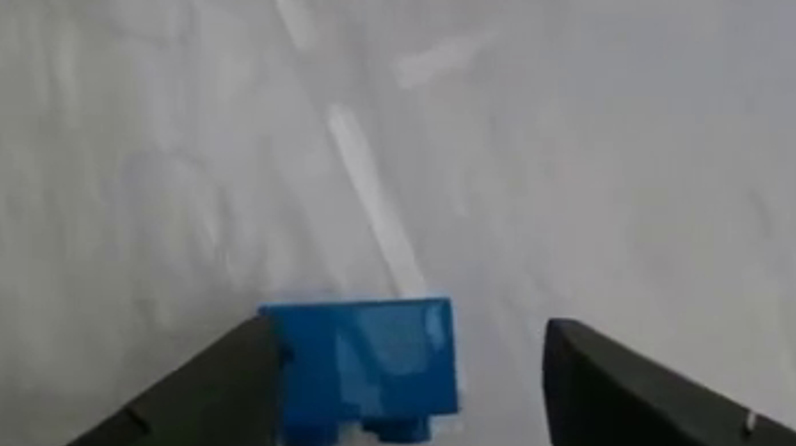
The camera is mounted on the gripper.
the blue block above/below tool axis (wrist cam) (millimeters; count up as positive): -7
end effector to the blue block axial (millimeters): 9
the blue block left-right offset (millimeters; use signs: + is right): -6
